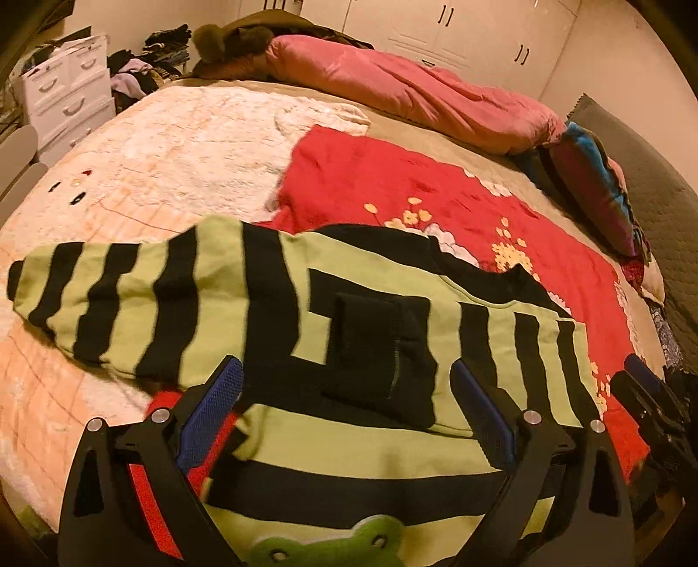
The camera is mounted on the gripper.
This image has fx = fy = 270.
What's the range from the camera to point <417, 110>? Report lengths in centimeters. ~58.5 cm
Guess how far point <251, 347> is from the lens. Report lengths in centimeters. ~17.9 cm
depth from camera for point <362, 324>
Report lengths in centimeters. ~19.6 cm
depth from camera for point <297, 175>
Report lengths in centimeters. ~29.0 cm
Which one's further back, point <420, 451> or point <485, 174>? point <485, 174>
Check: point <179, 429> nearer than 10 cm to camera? yes
